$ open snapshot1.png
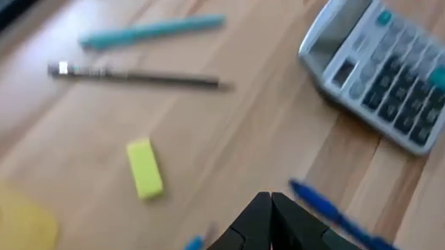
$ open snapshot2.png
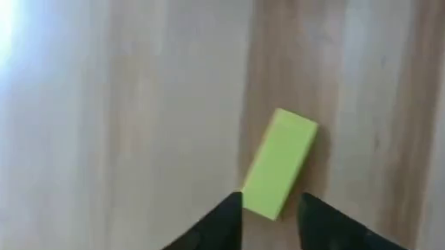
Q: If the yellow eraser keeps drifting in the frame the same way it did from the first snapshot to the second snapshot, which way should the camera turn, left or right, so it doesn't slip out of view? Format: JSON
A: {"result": "right"}
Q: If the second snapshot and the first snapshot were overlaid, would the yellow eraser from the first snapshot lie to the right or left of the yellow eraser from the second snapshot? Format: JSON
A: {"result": "left"}
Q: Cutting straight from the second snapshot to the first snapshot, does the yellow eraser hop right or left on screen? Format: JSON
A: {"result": "left"}
